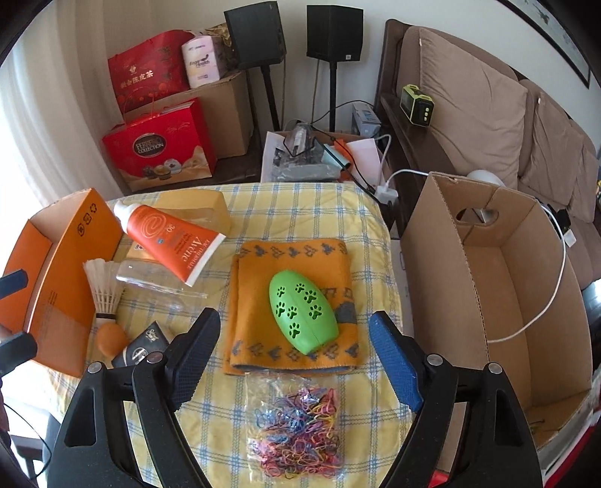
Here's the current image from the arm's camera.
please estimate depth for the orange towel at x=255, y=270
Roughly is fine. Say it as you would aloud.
twenty-two centimetres
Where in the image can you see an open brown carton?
x=488, y=300
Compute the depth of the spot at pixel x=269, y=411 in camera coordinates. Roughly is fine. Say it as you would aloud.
fifteen centimetres
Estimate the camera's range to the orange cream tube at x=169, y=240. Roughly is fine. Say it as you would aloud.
seventeen centimetres
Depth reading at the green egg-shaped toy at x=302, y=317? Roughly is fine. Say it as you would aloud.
seventeen centimetres
